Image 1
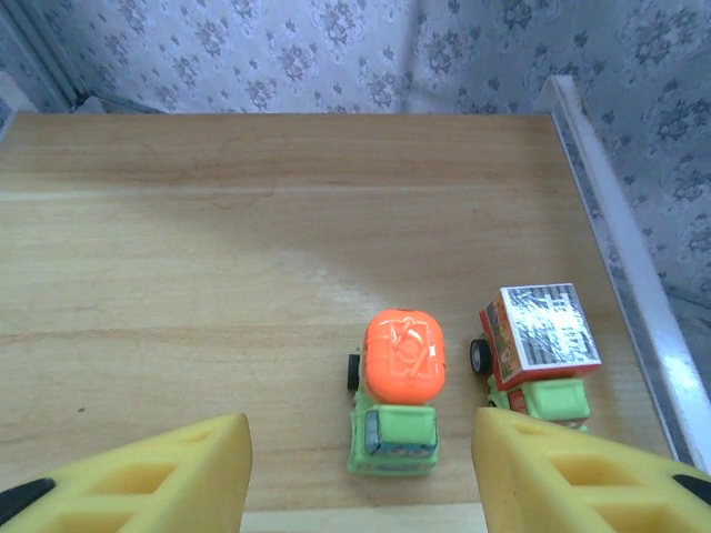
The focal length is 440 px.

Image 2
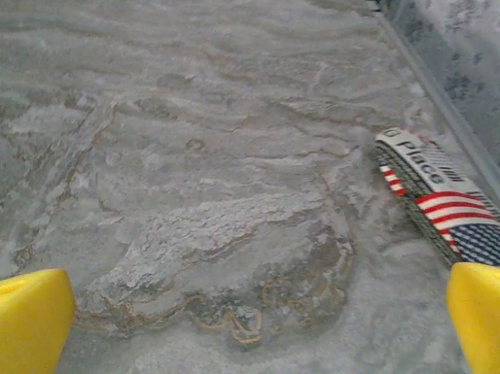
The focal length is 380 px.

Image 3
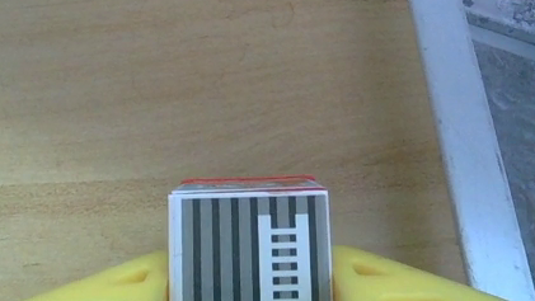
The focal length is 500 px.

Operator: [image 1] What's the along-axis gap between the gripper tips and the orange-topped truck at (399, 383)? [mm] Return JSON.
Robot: {"answer_mm": 33}
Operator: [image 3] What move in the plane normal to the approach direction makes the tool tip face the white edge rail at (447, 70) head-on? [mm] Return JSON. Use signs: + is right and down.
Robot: {"right_mm": 44, "down_mm": -27}
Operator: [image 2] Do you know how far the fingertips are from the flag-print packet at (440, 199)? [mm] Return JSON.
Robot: {"answer_mm": 198}
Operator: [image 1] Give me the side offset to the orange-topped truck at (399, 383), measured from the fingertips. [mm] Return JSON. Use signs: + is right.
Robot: {"right_mm": 12}
